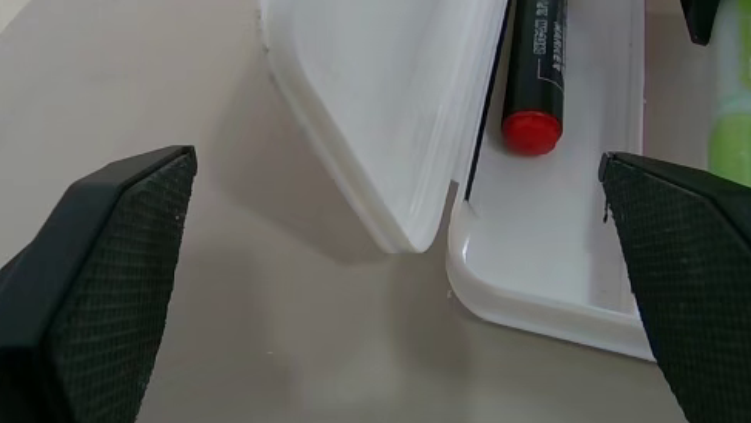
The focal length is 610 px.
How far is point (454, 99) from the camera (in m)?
0.17
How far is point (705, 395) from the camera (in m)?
0.07
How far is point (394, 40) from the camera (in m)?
0.14
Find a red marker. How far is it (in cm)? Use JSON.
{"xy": [535, 79], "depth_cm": 17.2}
